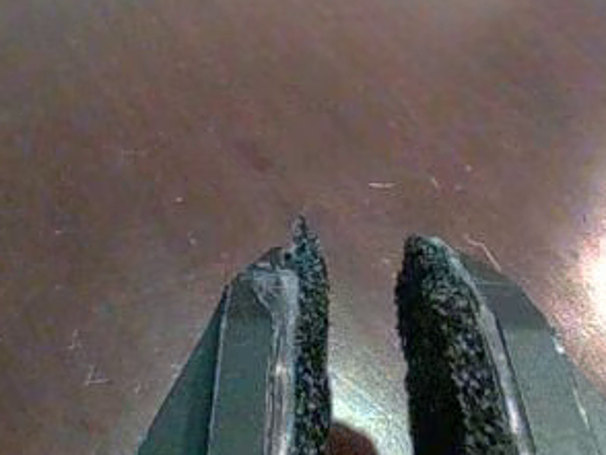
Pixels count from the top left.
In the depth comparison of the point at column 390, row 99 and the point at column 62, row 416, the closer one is the point at column 62, row 416.
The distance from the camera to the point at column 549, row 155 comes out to 19.5 centimetres.
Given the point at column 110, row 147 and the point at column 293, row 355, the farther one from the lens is the point at column 110, row 147.
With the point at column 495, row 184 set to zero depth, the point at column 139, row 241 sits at -4.0 centimetres.
